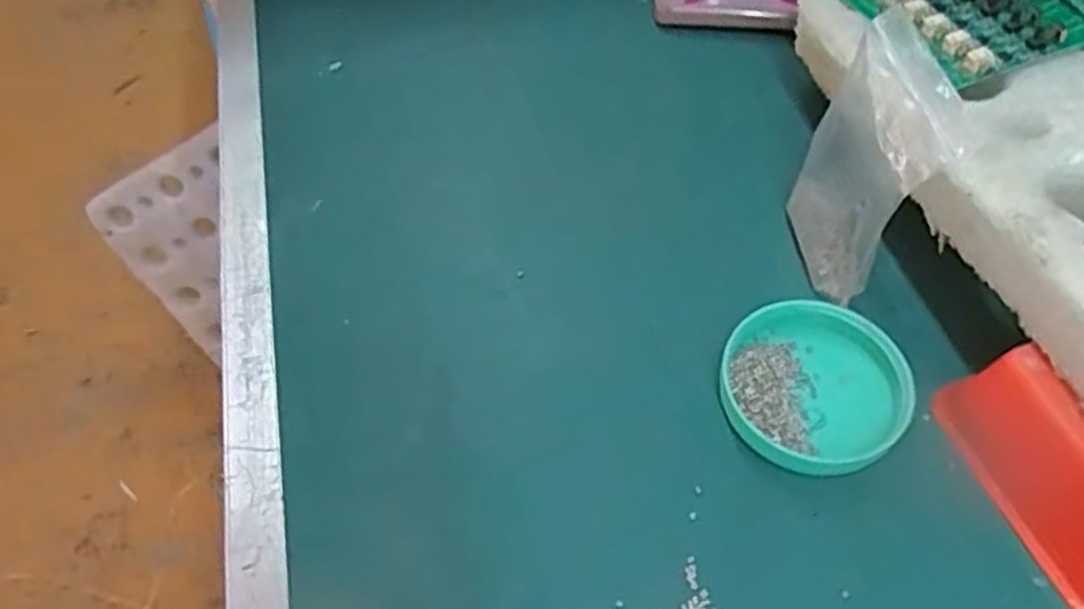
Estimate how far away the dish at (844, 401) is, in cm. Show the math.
Edges: (719, 387), (914, 387)
Real size ≈ 7.1 cm
Apparent size = 914 − 719 = 195 px
Focal length ≈ 840 px
Depth = focal length × real size ÷ apparent size = 840 × 7.1 ÷ 195 = 30.6 cm
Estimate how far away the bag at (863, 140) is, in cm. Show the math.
Edges: (933, 57), (814, 289)
Real size ≈ 9.8 cm
Apparent size = √((933 − 814)² + (289 − 57)²) = 261 px
Depth = focal length × real size ÷ apparent size = 840 × 9.8 ÷ 261 = 31.5 cm
